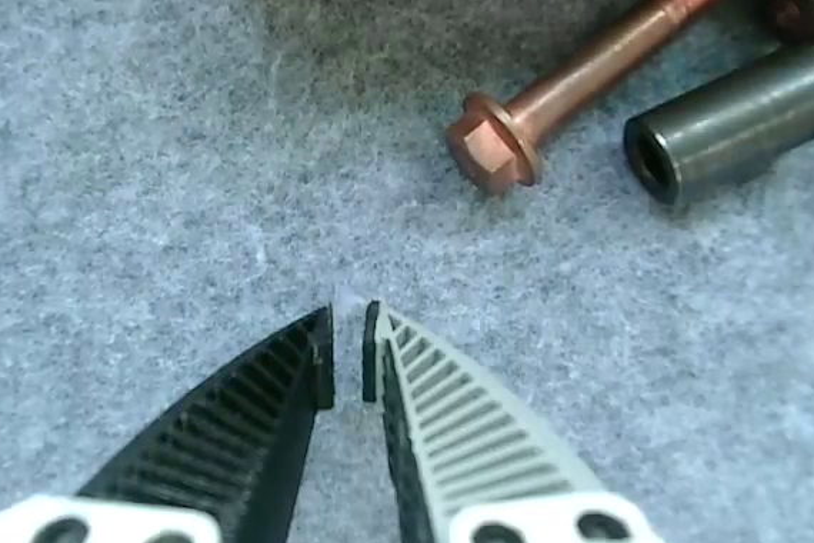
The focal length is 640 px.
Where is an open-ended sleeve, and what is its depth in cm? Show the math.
Location: (730, 122)
Edge pixels: (714, 81), (758, 174)
Apparent span = sqrt((758 - 714)^2 + (174 - 81)^2) = 103 px
Real span: about 1.8 cm
Distance = focal length * real span / apparent span = 640 * 1.8 / 103 = 11.2 cm
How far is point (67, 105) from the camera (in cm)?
13.1
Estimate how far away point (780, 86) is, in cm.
10.9
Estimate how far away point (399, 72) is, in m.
0.13
